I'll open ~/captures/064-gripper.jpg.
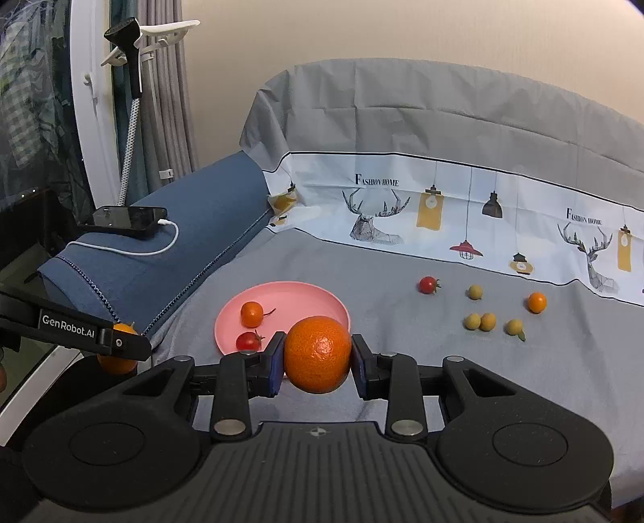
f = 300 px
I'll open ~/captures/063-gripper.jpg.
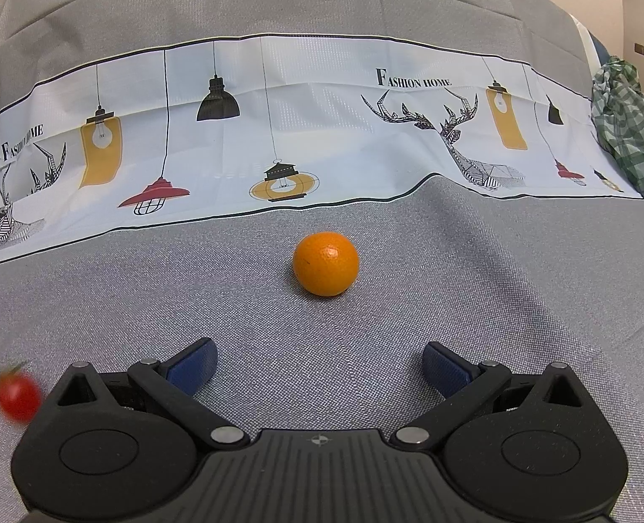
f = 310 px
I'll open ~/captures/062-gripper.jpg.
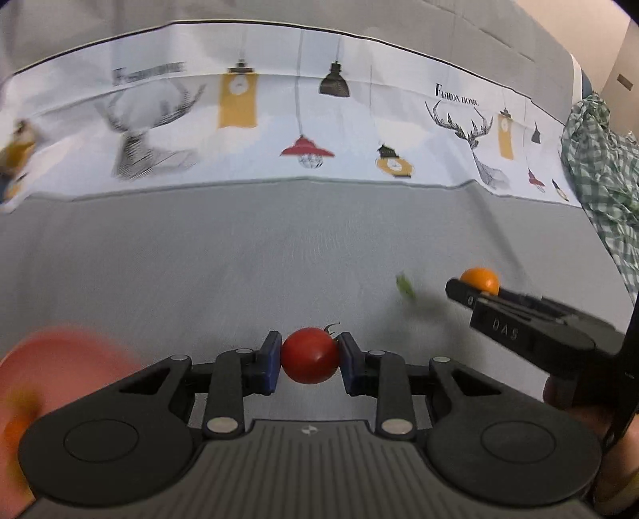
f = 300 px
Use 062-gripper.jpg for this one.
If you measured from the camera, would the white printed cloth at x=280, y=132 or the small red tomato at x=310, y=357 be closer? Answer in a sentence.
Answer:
Between the small red tomato at x=310, y=357 and the white printed cloth at x=280, y=132, the nearer to the camera turns out to be the small red tomato.
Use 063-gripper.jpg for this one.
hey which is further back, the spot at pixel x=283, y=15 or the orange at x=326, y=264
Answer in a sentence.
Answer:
Ranking the spot at pixel x=283, y=15 and the orange at x=326, y=264 by depth, the farther comes out as the spot at pixel x=283, y=15.
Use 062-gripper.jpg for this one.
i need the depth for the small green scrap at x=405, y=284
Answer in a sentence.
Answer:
The distance between the lens and the small green scrap at x=405, y=284 is 30.8cm.
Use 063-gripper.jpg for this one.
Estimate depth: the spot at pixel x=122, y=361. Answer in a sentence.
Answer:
The camera is separated from the spot at pixel x=122, y=361 by 13.8cm.
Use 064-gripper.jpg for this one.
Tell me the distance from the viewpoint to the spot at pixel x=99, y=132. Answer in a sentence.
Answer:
Relative to the camera, the spot at pixel x=99, y=132 sits at a depth of 84.4cm.
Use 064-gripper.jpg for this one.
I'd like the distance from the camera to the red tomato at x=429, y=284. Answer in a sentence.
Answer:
The estimated depth of the red tomato at x=429, y=284 from the camera is 51.8cm.
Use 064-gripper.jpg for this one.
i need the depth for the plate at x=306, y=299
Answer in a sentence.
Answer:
The distance from the camera to the plate at x=306, y=299 is 50.5cm.
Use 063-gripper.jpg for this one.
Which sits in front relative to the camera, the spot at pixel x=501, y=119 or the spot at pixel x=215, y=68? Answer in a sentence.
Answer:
Between the spot at pixel x=501, y=119 and the spot at pixel x=215, y=68, the one that comes first in depth is the spot at pixel x=215, y=68.
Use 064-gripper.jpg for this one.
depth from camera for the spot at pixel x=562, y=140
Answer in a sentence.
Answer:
The range from the camera to the spot at pixel x=562, y=140 is 55.6cm.
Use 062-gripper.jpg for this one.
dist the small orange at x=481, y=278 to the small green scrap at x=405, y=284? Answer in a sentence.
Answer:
The distance separating the small orange at x=481, y=278 and the small green scrap at x=405, y=284 is roughly 9.3cm.
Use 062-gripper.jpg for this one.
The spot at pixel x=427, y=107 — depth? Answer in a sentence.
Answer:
Relative to the camera, the spot at pixel x=427, y=107 sits at a depth of 51.1cm.
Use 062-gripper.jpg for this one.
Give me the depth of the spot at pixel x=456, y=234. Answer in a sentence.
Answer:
The camera sees the spot at pixel x=456, y=234 at a depth of 37.7cm.
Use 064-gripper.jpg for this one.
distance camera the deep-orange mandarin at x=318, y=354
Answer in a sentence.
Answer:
Judging by eye, the deep-orange mandarin at x=318, y=354 is 11.9cm from the camera.
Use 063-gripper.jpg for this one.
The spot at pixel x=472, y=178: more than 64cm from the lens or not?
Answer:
no
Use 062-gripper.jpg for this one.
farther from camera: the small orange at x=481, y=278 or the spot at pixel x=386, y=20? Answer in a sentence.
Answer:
When the small orange at x=481, y=278 and the spot at pixel x=386, y=20 are compared by camera distance, the farther is the spot at pixel x=386, y=20.
